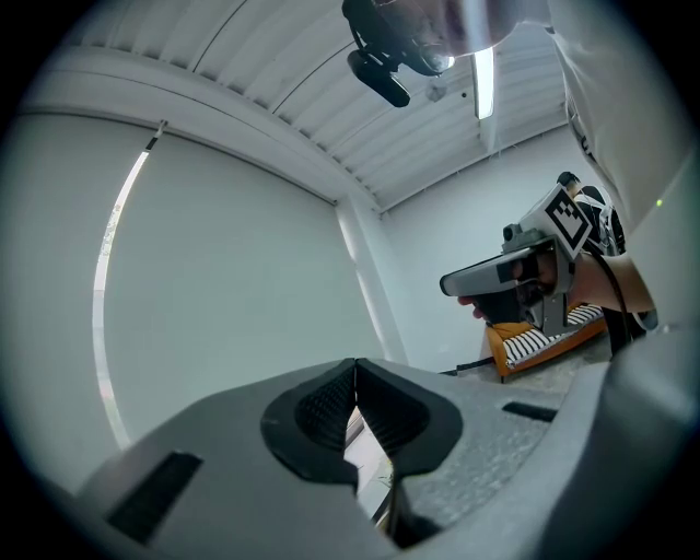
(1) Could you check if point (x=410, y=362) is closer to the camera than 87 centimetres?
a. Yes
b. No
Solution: b.
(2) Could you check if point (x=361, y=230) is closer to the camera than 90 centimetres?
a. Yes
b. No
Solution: b.
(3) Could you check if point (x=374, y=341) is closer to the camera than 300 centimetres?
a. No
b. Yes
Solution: b.
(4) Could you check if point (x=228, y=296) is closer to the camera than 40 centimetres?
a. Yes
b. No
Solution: b.
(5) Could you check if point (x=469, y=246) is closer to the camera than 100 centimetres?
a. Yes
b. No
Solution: b.
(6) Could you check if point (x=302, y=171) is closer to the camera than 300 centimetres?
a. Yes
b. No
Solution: a.
